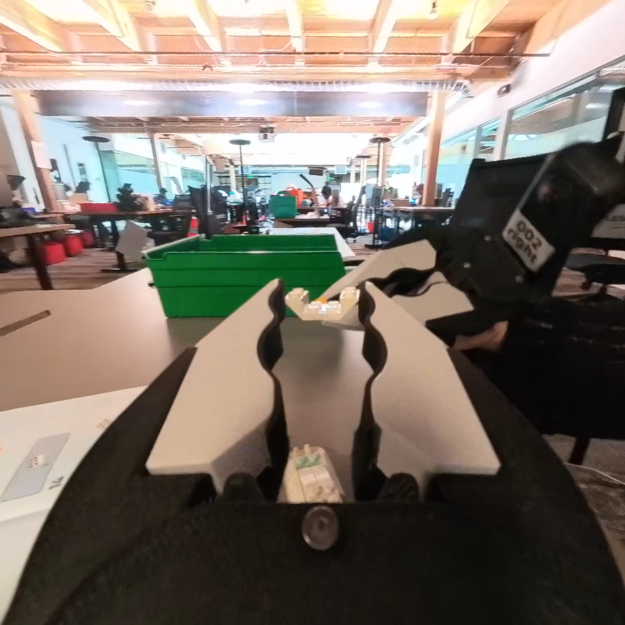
**What distance separates the surface at x=468, y=241 from the camera (m)? Use a full sentence.**
The camera sees the surface at x=468, y=241 at a depth of 0.236 m.

**Of the surface at x=562, y=39 and the surface at x=432, y=298, which sits deeper in the scene? Use a full sentence.**
Of the surface at x=562, y=39 and the surface at x=432, y=298, the one with the larger depth is the surface at x=562, y=39.

**How far is it from the surface at x=334, y=322 over to the surface at x=538, y=359 (m)? Use a full sentence.**
The distance separating the surface at x=334, y=322 and the surface at x=538, y=359 is roughly 0.203 m.

**Work out how far the surface at x=281, y=214 is from the camera's viewpoint. (in m) Use a full sentence.**
The camera is separated from the surface at x=281, y=214 by 4.058 m.

**Camera distance of the surface at x=334, y=322 (m)? Use a full sentence.**
Measured from the camera, the surface at x=334, y=322 is 0.197 m away.

**Need the camera-distance difference: the surface at x=466, y=9 minus the surface at x=538, y=359. (in m) Use a full sentence.**
The depth of the surface at x=466, y=9 exceeds that of the surface at x=538, y=359 by 4.118 m.

**Using depth, how far is the surface at x=468, y=241 from the surface at x=281, y=214 (m)? Use a full sentence.**
The straight-line distance between the surface at x=468, y=241 and the surface at x=281, y=214 is 4.040 m.

